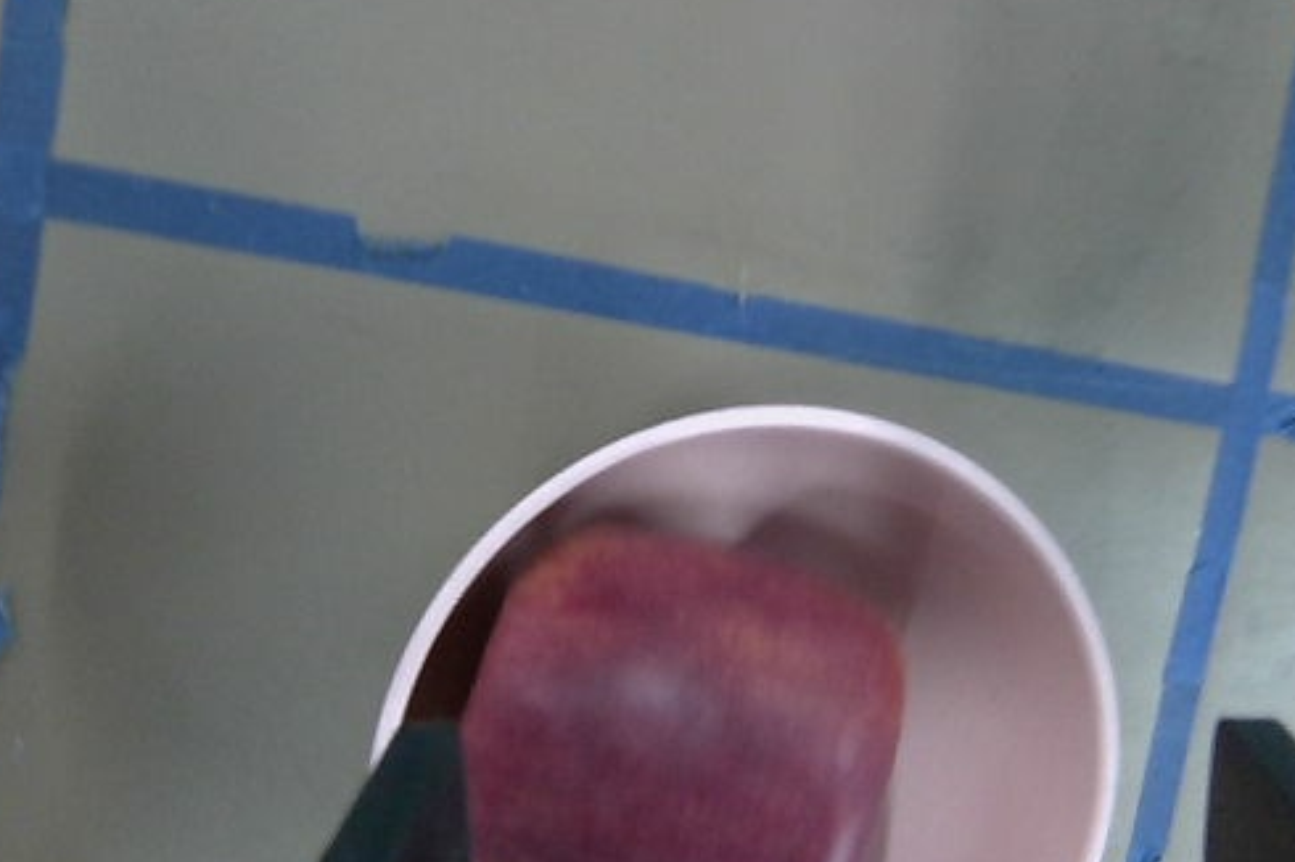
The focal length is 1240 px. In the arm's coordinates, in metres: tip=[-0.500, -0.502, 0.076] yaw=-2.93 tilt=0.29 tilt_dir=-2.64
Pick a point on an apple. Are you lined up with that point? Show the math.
Apple: pixel (683, 717)
Where the gripper would land: (758, 683)
Offset right in the picture: about -0.012 m
Offset up in the picture: about -0.004 m
Picture right, in the arm's axes = (cos(yaw), sin(yaw)) = (cos(-2.93), sin(-2.93)) = (-0.978, -0.210)
Picture up, in the arm's axes = (-sin(yaw), cos(yaw)) = (0.210, -0.978)
Move = offset right * picture right + offset up * picture up = -0.012 * (-0.978, -0.210) + (-0.004) * (0.210, -0.978) = (0.011, 0.006) m
Target = tip + move = (-0.500, -0.502) + (0.011, 0.006) = (-0.489, -0.496) m
Distance to move = sqrt(0.011^2 + 0.006^2) = 0.013 m
Lined up (within 0.02 m)? 0.013 < 0.02, so yes
